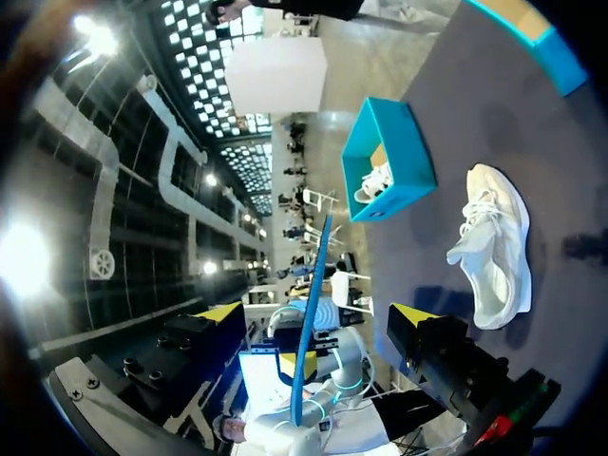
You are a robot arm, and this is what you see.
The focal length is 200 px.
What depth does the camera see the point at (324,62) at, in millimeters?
3887mm
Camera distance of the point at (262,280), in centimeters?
747.2cm
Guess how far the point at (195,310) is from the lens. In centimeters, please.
565.6cm
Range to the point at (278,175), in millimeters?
7267mm
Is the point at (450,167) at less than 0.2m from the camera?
no
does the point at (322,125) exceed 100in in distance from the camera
yes
